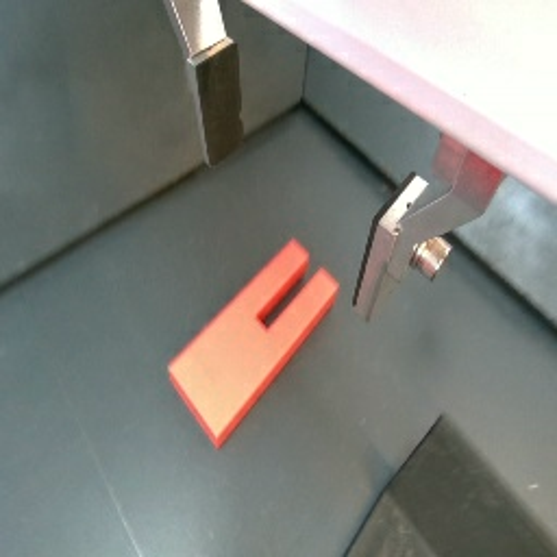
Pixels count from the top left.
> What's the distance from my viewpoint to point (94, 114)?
Somewhere near 21.9 cm.
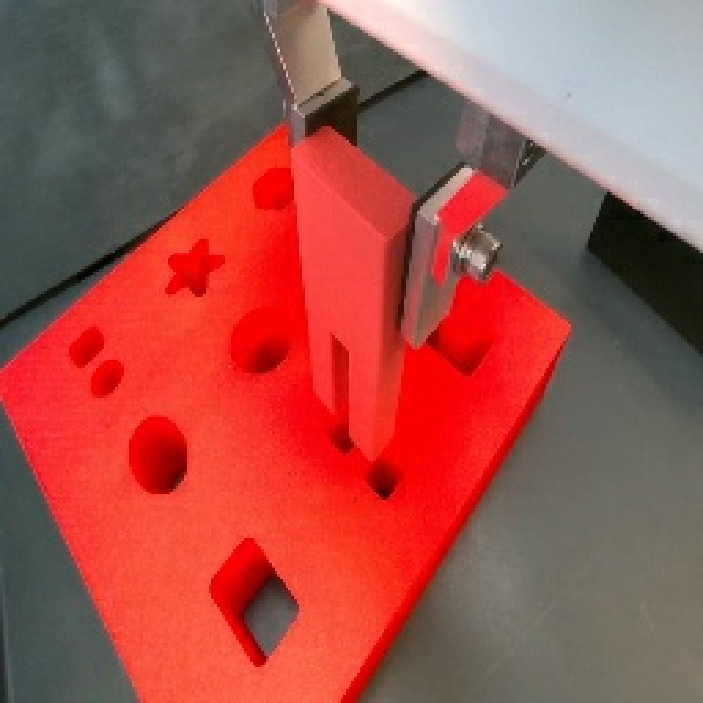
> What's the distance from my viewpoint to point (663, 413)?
Somewhere near 25.0 cm.
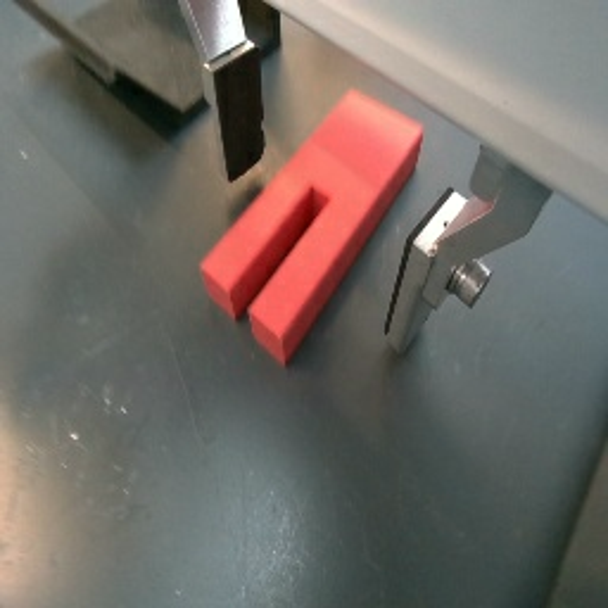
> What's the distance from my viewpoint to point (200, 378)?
Somewhere near 13.5 cm.
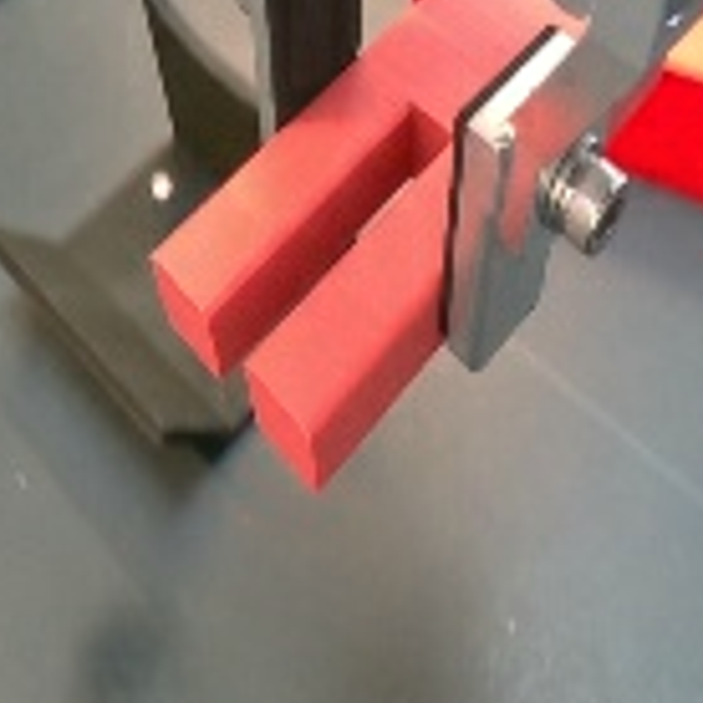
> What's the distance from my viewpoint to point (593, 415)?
Somewhere near 31.5 cm.
